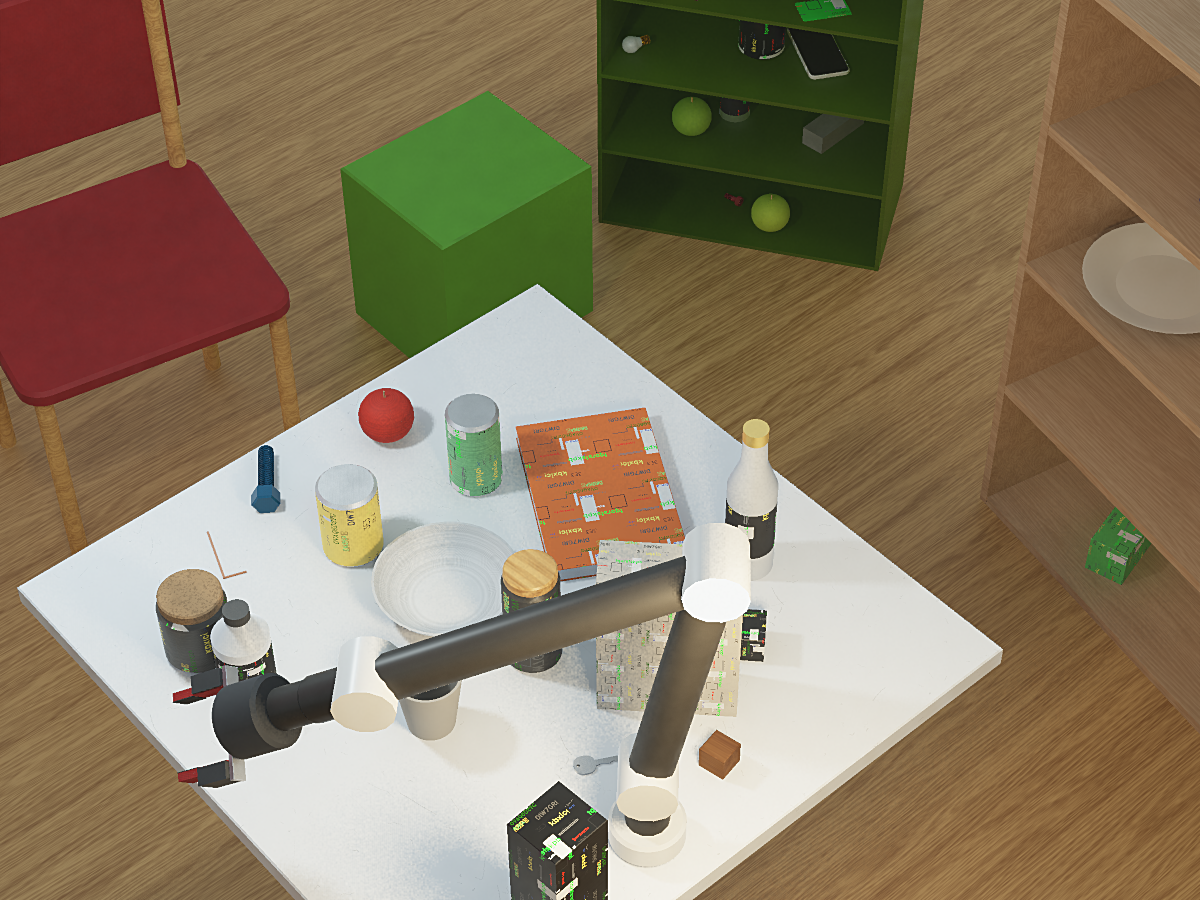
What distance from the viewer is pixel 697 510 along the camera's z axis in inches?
114.48

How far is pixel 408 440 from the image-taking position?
9.820 ft

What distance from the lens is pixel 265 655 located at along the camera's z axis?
104.26 inches

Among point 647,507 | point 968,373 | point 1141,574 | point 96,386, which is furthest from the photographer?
point 968,373

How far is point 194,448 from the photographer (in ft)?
13.260

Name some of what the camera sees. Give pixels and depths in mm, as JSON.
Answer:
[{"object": "book", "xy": [596, 486], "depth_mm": 2907}, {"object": "jar", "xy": [189, 618], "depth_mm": 2664}]

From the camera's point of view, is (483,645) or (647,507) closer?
(483,645)

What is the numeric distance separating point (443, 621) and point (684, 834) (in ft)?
1.374

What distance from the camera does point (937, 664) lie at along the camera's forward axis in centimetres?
273.9

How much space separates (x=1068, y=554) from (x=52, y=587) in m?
1.744

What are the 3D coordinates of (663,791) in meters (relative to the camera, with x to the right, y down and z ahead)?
(0.066, 0.355, 2.457)

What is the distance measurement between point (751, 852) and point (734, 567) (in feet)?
1.624

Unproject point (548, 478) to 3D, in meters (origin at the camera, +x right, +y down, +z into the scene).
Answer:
(-0.064, 0.035, 2.917)

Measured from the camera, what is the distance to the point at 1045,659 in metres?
3.714

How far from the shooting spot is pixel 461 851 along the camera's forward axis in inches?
100.97

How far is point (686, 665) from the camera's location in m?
2.322

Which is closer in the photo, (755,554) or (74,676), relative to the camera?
(755,554)

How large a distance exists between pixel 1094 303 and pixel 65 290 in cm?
156.1
